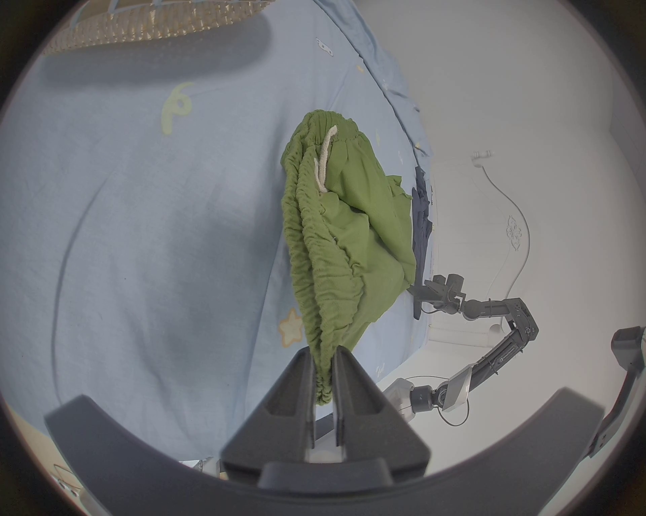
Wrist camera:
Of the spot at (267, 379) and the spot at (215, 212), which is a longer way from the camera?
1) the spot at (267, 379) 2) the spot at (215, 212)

1

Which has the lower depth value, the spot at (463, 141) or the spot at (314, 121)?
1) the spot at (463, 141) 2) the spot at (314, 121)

2

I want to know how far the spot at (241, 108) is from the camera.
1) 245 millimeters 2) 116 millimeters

2

